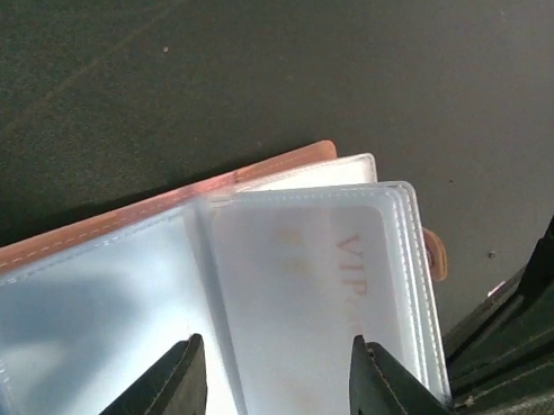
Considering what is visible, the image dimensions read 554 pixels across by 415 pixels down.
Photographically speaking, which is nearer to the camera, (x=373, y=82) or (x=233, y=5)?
(x=233, y=5)

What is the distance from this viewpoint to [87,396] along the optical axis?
10.4 cm

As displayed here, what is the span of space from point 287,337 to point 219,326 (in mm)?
24

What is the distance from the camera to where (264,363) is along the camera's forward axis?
12.9 cm

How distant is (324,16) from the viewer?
186mm

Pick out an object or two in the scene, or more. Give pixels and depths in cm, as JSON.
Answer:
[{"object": "open card holder", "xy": [72, 321], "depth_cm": 10.1}, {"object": "VIP card", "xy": [307, 277], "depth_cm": 10.7}]

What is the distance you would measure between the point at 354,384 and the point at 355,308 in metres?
0.02

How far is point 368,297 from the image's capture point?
9.6cm

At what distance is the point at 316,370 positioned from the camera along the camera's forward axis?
0.380 ft

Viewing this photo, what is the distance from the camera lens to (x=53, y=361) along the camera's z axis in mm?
98

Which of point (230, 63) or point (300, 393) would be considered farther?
point (230, 63)

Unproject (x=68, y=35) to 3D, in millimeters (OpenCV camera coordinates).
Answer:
(-51, -42, 107)

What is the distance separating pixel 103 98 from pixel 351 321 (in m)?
0.08

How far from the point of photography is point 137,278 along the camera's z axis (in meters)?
0.11

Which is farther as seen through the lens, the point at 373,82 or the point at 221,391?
the point at 373,82

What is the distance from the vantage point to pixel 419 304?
9.0cm

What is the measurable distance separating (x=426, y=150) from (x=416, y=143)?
0.01 meters

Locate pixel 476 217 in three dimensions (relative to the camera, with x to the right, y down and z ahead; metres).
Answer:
(0.144, 0.007, 0.318)
